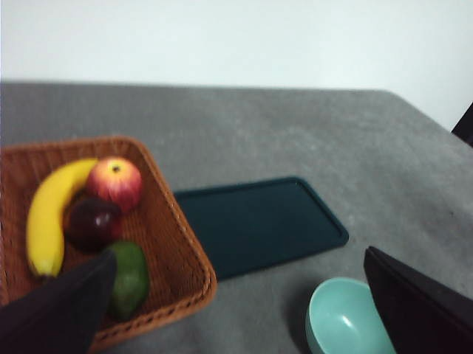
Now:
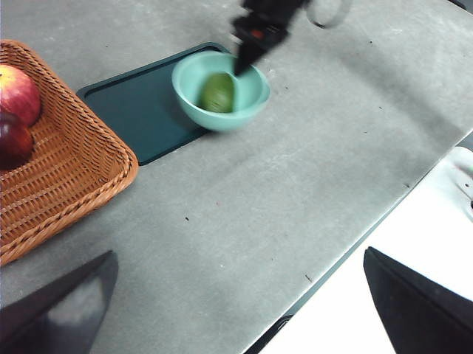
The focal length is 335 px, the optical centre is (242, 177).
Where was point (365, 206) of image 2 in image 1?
out of view
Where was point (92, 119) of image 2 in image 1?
[184, 228]
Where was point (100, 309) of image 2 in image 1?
on the gripper
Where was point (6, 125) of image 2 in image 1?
[108, 214]
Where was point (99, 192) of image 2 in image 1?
[173, 308]
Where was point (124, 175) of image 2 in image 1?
[201, 297]
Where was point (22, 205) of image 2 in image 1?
hidden
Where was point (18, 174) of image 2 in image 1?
hidden
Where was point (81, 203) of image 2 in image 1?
[154, 317]
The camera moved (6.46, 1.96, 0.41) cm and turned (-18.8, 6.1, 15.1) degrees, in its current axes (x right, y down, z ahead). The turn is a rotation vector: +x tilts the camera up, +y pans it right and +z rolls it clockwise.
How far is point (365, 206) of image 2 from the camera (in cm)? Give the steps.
Match in image 1: out of view, so can't triangulate
Estimated depth: about 46.2 cm
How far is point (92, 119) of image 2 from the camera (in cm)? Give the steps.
Match in image 1: (184, 228)
Lens distortion: small
Without the rotation = (184, 228) rotated by (18.8, -6.1, -15.1) degrees = (148, 137)
Shift in x = 148 - 92 = 56 px
Pixels from centre = 148 - 242 = -94 px
Depth = (focal length * move right - pixels from centre * move ahead) / shift = (335 * 6.46 - (-94) * 0.41) / 56 = (2164.1 - (-38.54)) / 56 = 2202.64 / 56 = 39.3 cm
